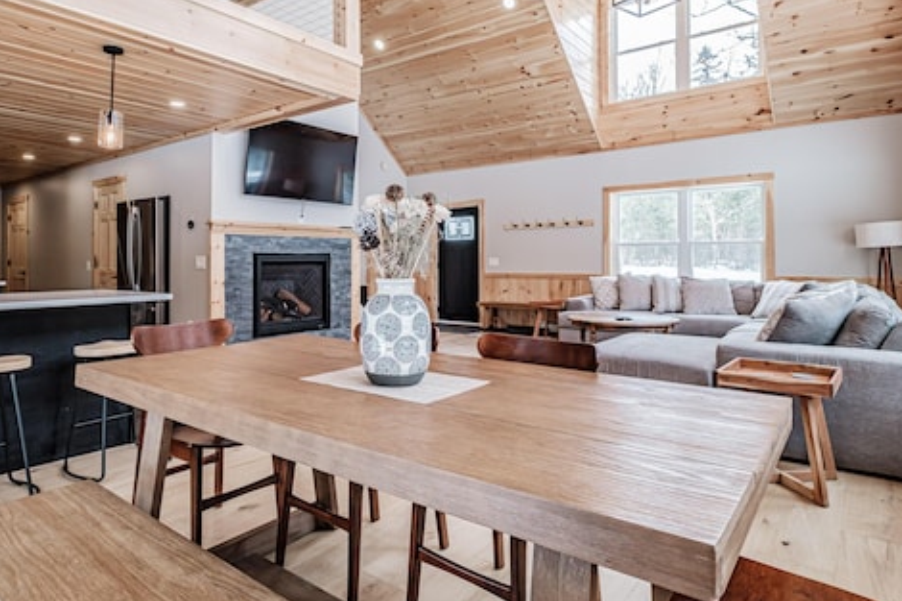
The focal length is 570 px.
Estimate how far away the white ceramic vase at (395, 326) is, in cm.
153.9
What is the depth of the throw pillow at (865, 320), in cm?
318.8
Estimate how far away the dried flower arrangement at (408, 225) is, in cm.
161.3
